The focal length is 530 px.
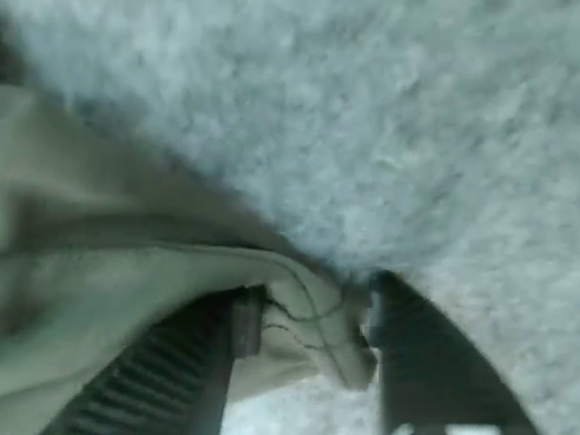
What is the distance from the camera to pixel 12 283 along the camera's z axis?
0.093 meters

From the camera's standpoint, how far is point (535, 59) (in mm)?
93

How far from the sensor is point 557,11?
0.293 ft

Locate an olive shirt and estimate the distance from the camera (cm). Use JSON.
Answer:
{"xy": [58, 205], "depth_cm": 9.1}

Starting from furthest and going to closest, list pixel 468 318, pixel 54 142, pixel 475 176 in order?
pixel 468 318 → pixel 475 176 → pixel 54 142

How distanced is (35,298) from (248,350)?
4.4cm

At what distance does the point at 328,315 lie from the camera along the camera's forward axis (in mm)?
115

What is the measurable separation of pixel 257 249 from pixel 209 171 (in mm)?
19

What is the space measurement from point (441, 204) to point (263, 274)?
0.039 metres

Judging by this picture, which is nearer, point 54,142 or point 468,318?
point 54,142

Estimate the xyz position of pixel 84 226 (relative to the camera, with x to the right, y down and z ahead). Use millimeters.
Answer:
(-37, 2, 96)

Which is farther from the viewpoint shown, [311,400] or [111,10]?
[311,400]

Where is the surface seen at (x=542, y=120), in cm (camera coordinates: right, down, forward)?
(4.8, -1.8, 10.0)

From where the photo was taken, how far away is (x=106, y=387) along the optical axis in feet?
0.300

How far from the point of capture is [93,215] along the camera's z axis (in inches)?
3.75

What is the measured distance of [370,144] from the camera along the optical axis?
10.0 cm

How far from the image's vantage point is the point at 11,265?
0.303 ft

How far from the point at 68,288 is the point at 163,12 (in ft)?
0.171
